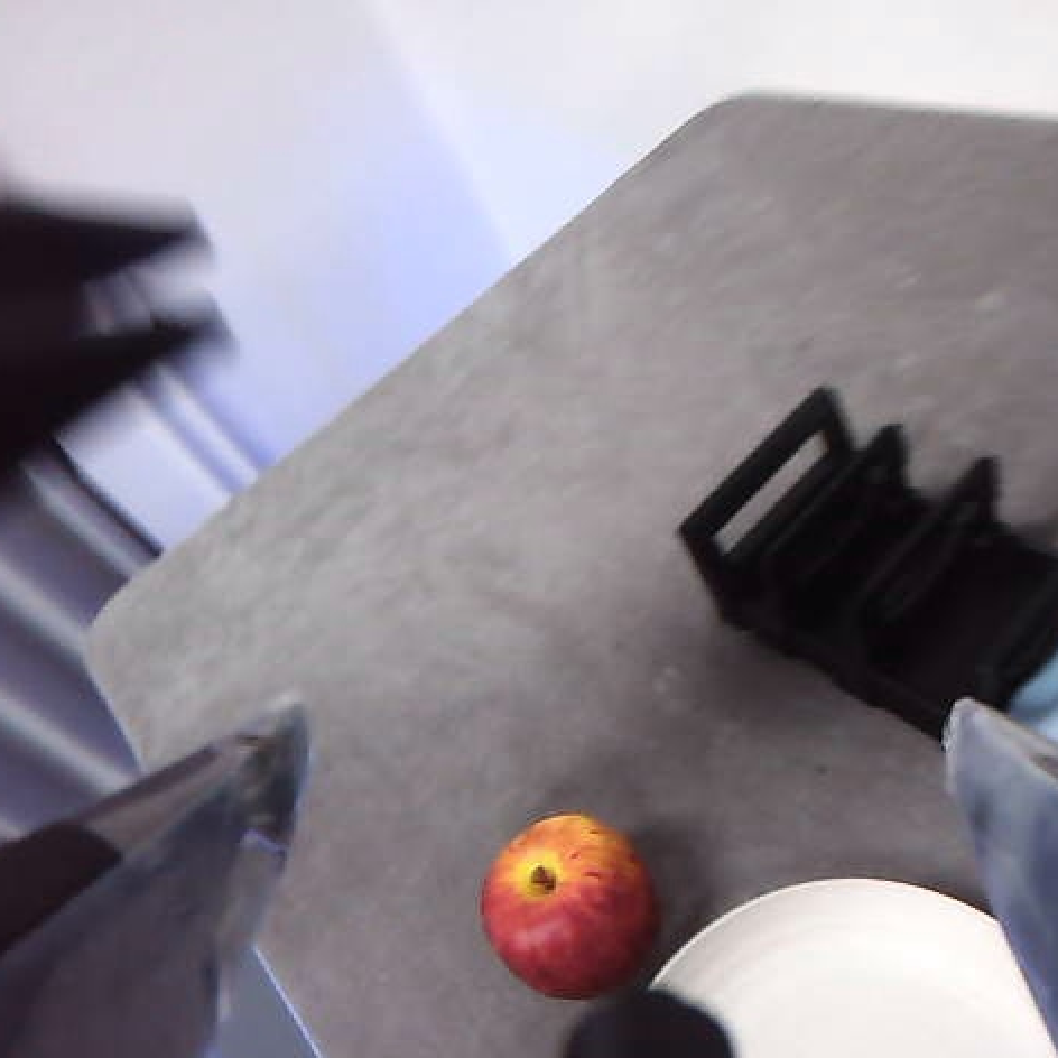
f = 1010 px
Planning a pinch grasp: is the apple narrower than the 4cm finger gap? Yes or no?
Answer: No
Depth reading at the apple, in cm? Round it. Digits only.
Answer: 42
